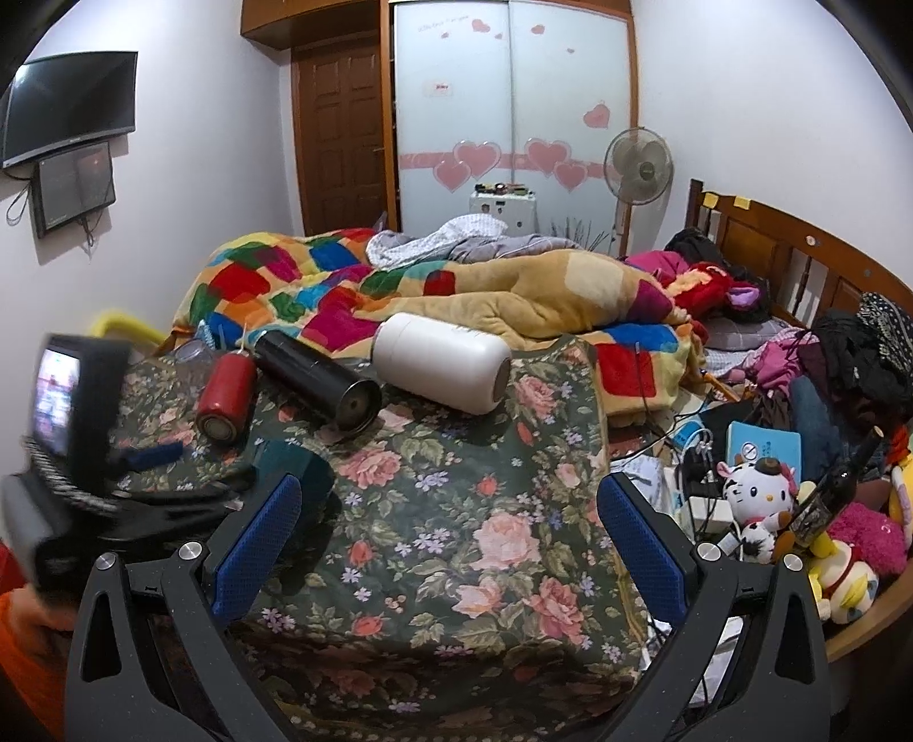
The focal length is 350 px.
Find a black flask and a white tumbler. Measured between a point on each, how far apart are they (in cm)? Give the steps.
Black flask: pixel (320, 380), depth: about 33.8 cm
White tumbler: pixel (443, 363), depth: about 34.0 cm
Offset in the image plane: about 12.4 cm
Depth offset = 34.0 - 33.8 = 0.2 cm
Total distance = sqrt(offset in the image plane^2 + depth offset^2) = sqrt(12.4^2 + 0.2^2) = 12.4 cm
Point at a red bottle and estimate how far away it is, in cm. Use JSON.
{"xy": [226, 398], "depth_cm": 33.1}
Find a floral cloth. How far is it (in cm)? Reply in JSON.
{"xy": [457, 503], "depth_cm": 29.1}
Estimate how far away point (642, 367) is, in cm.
56.7
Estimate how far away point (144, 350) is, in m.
1.179
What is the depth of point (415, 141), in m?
1.789
